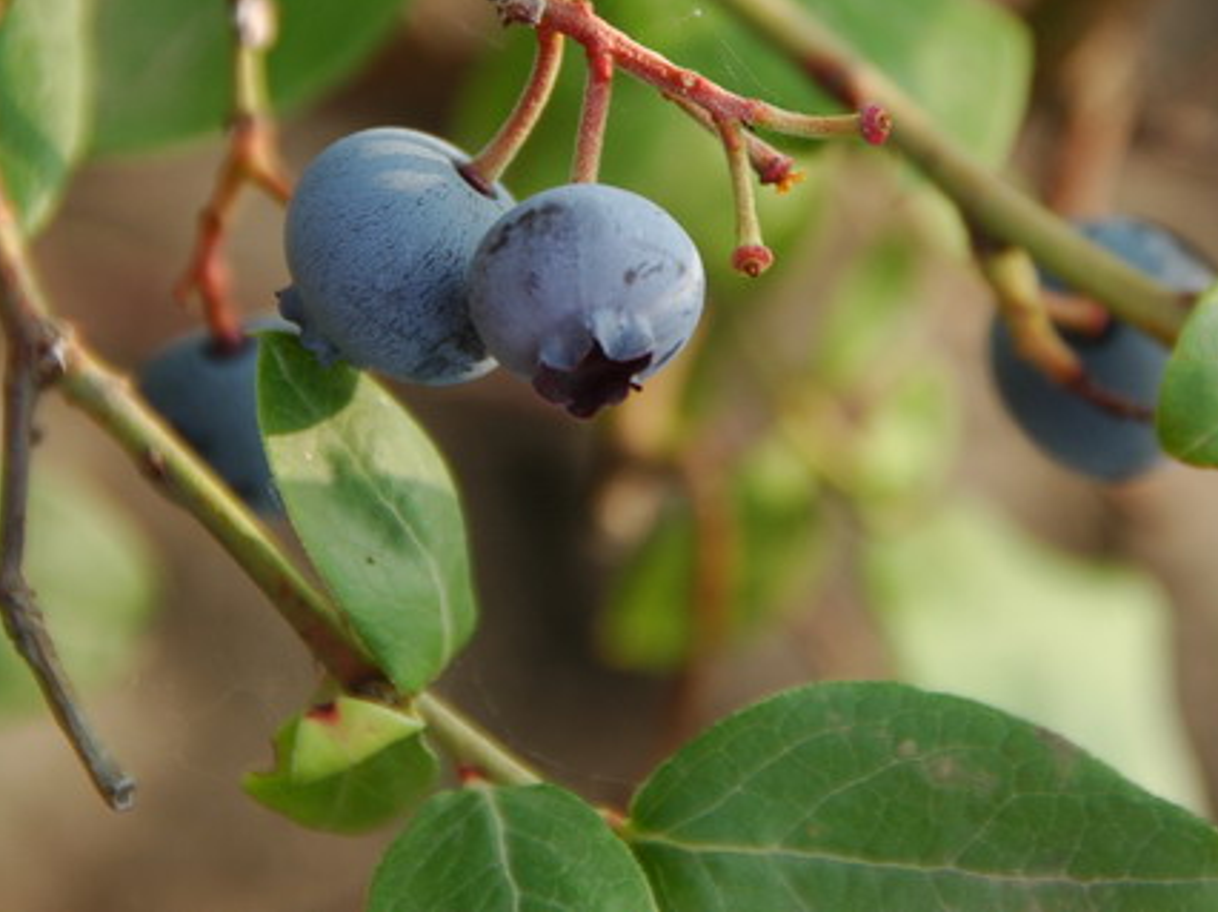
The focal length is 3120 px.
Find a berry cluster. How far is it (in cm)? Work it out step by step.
Position in the image: (484, 273)
Endpoints: (287, 233), (699, 318)
Apparent span = √((699 - 287)² + (318 - 233)²) = 421 px
Actual span ≈ 2.3 cm
Distance from the camera = focal length · actual span / apparent span = 3120 · 2.3 / 421 = 17.0 cm
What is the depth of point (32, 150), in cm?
20.6
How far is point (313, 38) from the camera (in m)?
0.241
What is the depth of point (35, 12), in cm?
20.8
